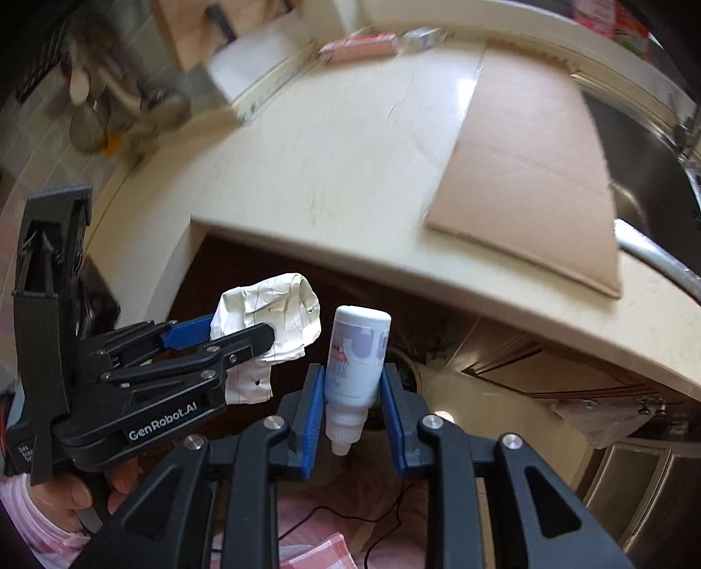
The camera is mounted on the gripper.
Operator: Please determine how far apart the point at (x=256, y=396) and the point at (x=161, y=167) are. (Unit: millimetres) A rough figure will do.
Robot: 527 mm.
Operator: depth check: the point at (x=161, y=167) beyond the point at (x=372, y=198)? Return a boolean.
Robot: True
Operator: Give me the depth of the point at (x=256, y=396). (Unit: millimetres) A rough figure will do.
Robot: 172 mm.
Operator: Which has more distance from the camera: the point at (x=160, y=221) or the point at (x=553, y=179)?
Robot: The point at (x=160, y=221).
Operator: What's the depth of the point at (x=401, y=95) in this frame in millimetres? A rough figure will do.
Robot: 257 mm.
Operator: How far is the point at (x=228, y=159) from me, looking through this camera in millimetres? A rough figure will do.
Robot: 305 mm.
